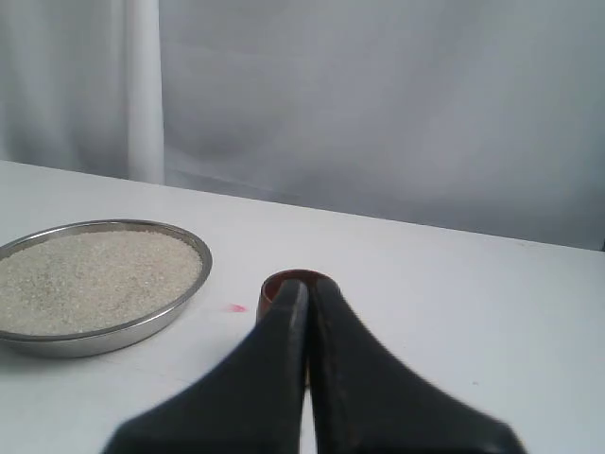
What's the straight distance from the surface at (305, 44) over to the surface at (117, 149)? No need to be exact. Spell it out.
Four hundred nineteen millimetres
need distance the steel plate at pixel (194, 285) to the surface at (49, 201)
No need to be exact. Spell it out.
Three hundred eighty-eight millimetres
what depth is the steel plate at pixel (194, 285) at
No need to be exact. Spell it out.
Four hundred sixty-two millimetres
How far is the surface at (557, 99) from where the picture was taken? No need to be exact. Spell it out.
Seven hundred ten millimetres
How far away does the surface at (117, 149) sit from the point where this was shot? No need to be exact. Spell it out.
Nine hundred seventeen millimetres
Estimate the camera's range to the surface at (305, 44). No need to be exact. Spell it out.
Eight hundred millimetres
